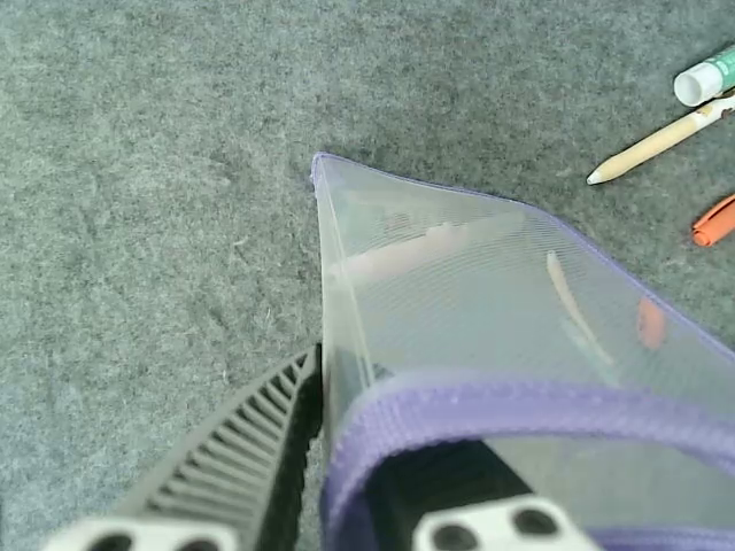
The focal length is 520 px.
The spot at pixel (472, 108) is how far from the camera? Answer: 0.285m
distance from the spot at pixel (167, 220) to the spot at pixel (485, 241)? Answer: 0.162m
Please give distance of the spot at pixel (148, 280) from the spot at pixel (257, 61). Answer: 0.128m
Checking: how far is the spot at pixel (148, 280) from my camera right now? Answer: 0.269m
Guess how far the spot at pixel (272, 246) is from the lens. Answer: 0.275m
How far is the spot at pixel (167, 220) from me, looking through this camera? Answer: 0.269m
How far back from the lens is the spot at pixel (257, 61)? Answer: 0.273m
